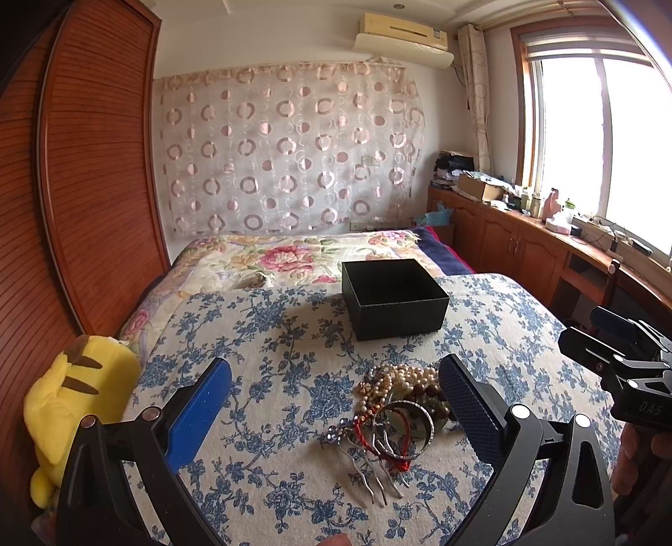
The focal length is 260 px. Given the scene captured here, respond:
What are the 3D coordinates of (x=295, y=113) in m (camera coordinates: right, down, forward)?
(-0.315, -1.371, 1.704)

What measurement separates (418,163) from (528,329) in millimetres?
2128

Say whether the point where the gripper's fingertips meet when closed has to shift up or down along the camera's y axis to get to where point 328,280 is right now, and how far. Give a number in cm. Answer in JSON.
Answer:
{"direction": "up", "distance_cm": 5.5}

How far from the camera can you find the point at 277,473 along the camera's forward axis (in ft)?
0.586

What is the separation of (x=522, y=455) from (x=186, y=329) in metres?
0.414

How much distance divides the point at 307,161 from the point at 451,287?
183.6cm

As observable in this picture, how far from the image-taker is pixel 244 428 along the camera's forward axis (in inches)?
8.55

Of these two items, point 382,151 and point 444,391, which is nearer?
point 444,391

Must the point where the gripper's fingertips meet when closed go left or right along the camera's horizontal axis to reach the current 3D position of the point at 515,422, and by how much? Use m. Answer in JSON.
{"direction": "right", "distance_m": 0.054}

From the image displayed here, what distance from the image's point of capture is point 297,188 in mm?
2017

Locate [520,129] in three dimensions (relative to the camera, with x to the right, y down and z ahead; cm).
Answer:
(143.8, -121.6, 134.1)

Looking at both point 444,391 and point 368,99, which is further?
point 368,99

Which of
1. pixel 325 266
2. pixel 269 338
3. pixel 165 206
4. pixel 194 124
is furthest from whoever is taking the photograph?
pixel 165 206

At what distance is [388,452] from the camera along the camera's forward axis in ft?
0.598

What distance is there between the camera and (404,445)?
19.9 cm

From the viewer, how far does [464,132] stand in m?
1.939

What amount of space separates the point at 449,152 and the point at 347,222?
1136mm

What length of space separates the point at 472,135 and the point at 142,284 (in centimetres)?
266.1

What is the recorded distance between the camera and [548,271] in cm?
106.6

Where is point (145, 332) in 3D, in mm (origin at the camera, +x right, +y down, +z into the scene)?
(-566, 140, 611)

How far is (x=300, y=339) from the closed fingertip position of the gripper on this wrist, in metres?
0.215

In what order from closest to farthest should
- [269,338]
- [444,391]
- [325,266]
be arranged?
[444,391] → [269,338] → [325,266]

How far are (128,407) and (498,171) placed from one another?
8.180ft

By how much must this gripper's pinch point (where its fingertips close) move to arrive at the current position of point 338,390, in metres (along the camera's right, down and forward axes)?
(0.004, 0.080, 0.136)

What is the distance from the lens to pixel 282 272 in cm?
113.0

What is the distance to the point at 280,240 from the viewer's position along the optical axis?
4.748ft

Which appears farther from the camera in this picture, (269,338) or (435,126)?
(435,126)
